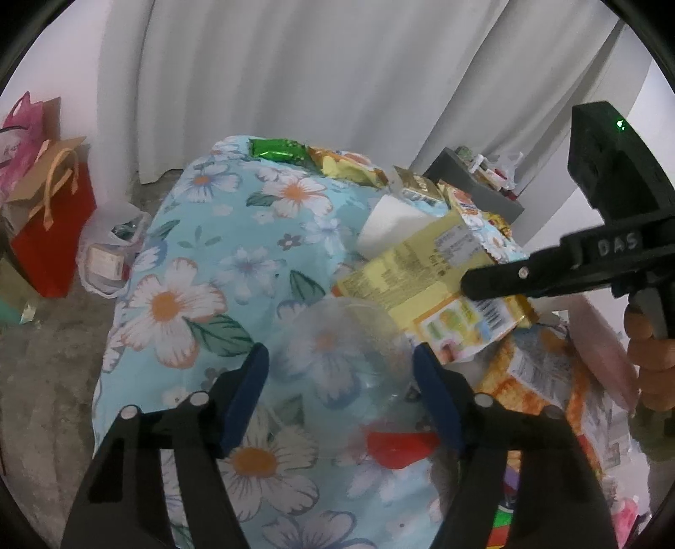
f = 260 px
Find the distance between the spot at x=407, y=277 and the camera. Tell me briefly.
Approximately 6.0 in.

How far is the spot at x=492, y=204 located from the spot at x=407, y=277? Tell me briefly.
About 46.6 in, straight-line.

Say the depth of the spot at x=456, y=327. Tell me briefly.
Maybe 5.3 in.

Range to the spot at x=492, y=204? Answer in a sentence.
I'd say 40.7 in.

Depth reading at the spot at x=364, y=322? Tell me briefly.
5.9 in.

